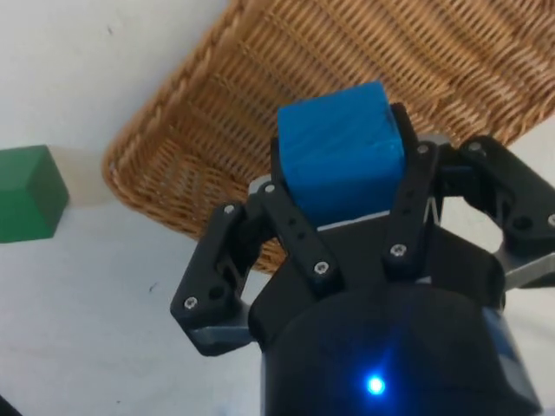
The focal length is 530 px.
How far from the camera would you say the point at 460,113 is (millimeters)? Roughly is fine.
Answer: 355
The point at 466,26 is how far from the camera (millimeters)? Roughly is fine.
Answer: 335
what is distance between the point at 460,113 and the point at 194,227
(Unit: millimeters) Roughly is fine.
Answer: 195
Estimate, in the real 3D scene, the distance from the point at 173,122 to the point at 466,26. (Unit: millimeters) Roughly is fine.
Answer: 200
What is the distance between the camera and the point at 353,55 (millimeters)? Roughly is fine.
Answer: 341
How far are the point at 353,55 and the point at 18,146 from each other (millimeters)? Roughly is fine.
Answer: 249
